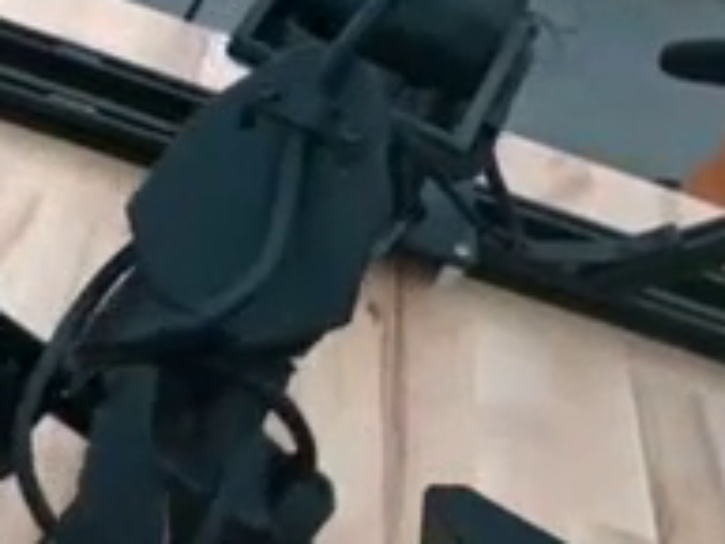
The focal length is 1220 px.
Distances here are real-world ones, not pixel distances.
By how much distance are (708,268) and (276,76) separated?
0.454m

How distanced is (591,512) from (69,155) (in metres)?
0.330

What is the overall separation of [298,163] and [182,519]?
0.111m

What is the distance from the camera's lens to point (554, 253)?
0.720 m

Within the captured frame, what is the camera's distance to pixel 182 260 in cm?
30.8

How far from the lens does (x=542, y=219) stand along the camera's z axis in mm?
759

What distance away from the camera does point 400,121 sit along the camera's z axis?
357 millimetres

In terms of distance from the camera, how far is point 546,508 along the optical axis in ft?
1.926

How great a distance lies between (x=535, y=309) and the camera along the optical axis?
0.716 meters

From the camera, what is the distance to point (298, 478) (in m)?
0.386

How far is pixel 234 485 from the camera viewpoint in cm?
34.7

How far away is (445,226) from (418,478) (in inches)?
6.96

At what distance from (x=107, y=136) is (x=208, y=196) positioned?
0.384 m

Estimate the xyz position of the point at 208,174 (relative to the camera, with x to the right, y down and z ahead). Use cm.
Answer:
(-4.0, -2.5, 31.0)

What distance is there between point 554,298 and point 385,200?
421 millimetres

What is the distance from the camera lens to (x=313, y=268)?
0.313 m

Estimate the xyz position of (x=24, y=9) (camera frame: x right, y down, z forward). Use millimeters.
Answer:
(-214, -166, 753)

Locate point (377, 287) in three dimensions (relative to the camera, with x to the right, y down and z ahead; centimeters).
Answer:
(0.6, 0.9, 67.5)
